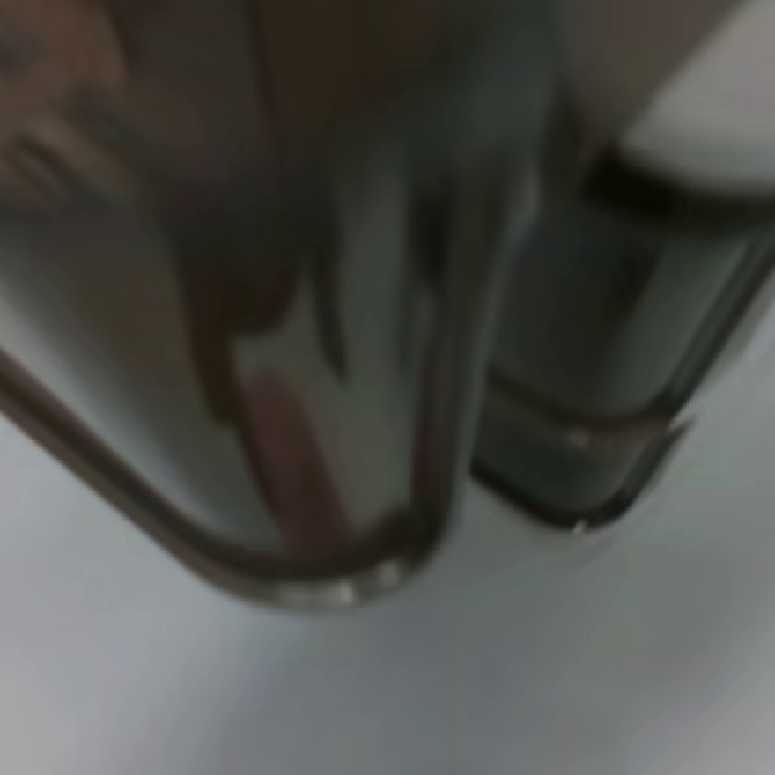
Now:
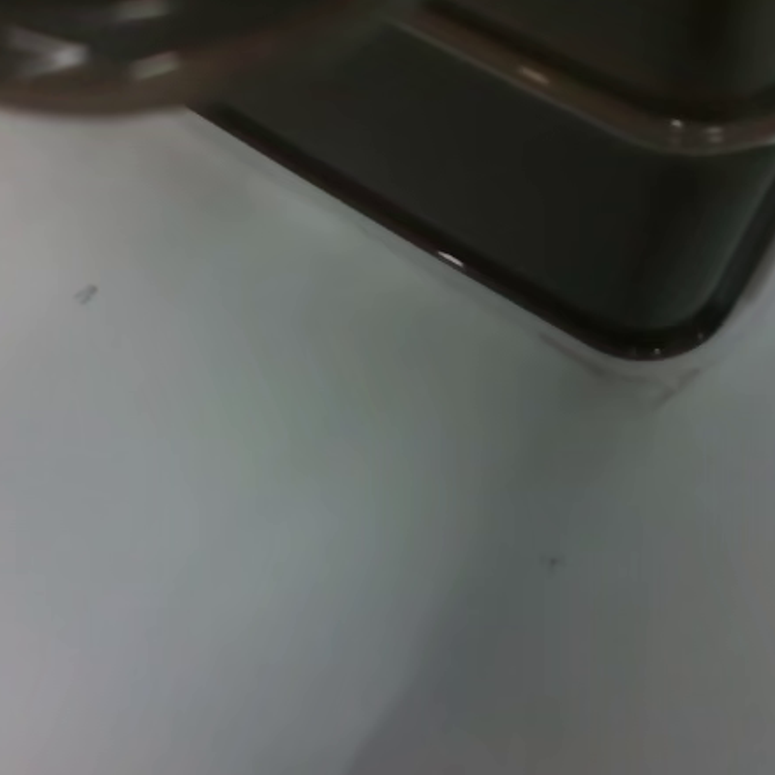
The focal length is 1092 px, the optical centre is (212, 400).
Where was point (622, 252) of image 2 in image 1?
[544, 462]
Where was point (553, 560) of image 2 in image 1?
[492, 678]
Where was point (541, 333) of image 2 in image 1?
[488, 498]
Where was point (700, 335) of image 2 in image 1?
[606, 512]
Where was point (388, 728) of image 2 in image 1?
out of view
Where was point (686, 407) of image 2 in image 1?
[596, 563]
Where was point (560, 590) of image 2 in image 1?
[496, 702]
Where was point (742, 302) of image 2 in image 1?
[637, 491]
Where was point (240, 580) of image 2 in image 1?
[247, 682]
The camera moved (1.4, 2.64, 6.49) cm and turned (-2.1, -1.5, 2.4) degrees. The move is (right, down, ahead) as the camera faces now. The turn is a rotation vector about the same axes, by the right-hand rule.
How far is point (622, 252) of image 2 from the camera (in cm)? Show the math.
Same point in image 1: (544, 462)
Lens distortion: small
With the camera's turn undone = (544, 462) rotated by (2.1, 1.5, -2.4) degrees = (577, 408)
Disparity in y = 408 − 252 = 156 px
Pixels from centre = 408 − 400 = 8 px
Depth = (focal length × move down − pixels from centre × move ahead) / disparity = (1092 × 2.64 − 8 × 6.49) / 156 = (2882.88 − 51.92) / 156 = 2830.96 / 156 = 18.1 cm
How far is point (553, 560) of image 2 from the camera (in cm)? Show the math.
Same point in image 1: (492, 678)
Lens distortion: small
With the camera's turn undone = (492, 678) rotated by (2.1, 1.5, -2.4) degrees = (531, 625)
Disparity in y = 625 − 560 = 65 px
Pixels from centre = 625 − 400 = 225 px
Depth = (focal length × move down − pixels from centre × move ahead) / disparity = (1092 × 2.64 − 225 × 6.49) / 65 = (2882.88 − 1460.25) / 65 = 1422.63 / 65 = 21.9 cm
